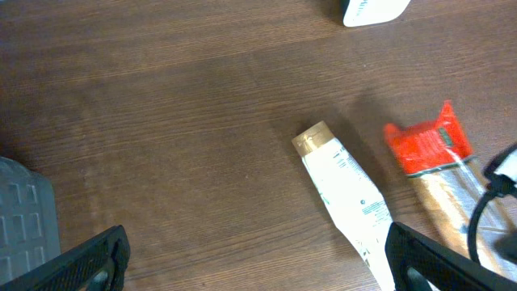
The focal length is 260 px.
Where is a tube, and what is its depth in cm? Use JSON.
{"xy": [350, 195], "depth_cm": 30.6}
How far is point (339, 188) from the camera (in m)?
0.307
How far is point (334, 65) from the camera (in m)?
0.377
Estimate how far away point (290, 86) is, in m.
0.370
